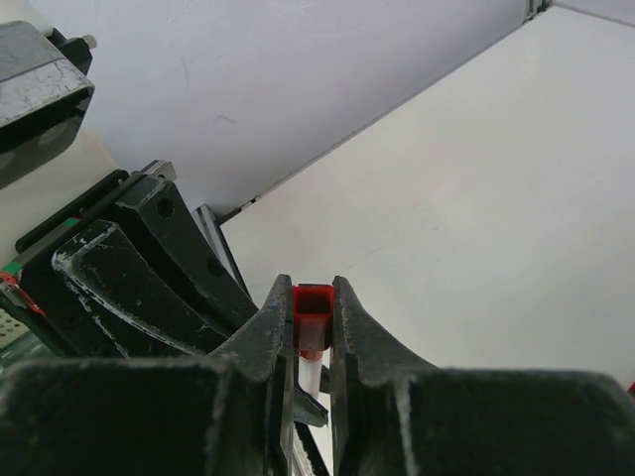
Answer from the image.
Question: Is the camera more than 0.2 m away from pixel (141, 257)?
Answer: No.

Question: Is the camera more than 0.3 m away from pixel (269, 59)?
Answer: Yes.

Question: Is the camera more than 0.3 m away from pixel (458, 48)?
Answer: Yes.

